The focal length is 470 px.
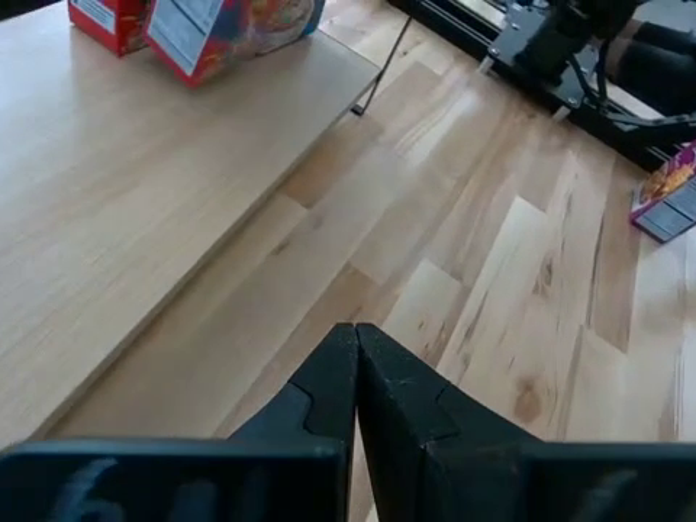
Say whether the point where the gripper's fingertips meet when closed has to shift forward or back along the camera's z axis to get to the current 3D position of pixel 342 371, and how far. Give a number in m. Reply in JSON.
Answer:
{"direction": "back", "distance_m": 0.032}

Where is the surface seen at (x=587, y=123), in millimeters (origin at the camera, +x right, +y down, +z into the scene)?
(288, -165, 585)

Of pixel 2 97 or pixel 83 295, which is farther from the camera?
pixel 2 97

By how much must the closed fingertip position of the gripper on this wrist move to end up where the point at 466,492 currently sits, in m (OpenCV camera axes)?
(0.010, 0.004, -0.060)

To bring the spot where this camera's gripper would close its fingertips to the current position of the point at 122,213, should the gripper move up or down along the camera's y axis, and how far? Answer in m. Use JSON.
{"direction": "up", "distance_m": 0.044}

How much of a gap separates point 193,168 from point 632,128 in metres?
0.536

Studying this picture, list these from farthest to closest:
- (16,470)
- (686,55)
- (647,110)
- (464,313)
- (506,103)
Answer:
(686,55) → (647,110) → (506,103) → (464,313) → (16,470)

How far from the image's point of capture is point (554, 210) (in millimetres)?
463

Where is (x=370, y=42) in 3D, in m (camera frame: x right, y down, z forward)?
(0.024, -0.241, 0.521)

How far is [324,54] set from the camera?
384 mm

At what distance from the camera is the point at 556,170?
1.668 feet

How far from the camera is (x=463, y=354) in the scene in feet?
1.057

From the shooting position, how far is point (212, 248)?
24.7 centimetres

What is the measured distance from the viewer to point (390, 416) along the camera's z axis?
7.4 centimetres

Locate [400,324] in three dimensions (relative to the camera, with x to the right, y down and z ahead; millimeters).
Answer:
(35, 42, 317)

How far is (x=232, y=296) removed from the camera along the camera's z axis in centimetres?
28.0

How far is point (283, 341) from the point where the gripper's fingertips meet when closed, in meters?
0.174

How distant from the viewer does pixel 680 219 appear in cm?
47.8

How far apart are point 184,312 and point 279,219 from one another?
0.099 metres

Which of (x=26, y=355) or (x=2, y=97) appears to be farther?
(x=2, y=97)

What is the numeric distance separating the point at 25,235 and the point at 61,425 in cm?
9.0

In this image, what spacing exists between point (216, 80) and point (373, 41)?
26.9cm

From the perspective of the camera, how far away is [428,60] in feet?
1.799

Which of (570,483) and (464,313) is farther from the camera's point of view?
(464,313)

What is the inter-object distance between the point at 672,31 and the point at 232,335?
2.105 m

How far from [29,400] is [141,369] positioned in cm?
6.7

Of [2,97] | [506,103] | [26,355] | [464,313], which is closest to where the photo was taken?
[26,355]
